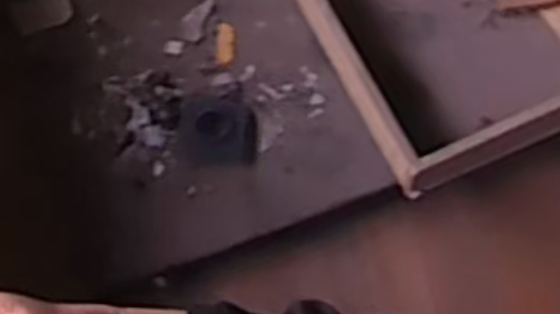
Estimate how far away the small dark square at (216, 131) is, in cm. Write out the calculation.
Edge pixels: (175, 130), (258, 130)
Actual size ≈ 12.5 cm
Size in pixels = 258 − 175 = 83 px
Focal length ≈ 950 px
Depth = focal length × actual size ÷ size in pixels = 950 × 12.5 ÷ 83 = 143.1 cm
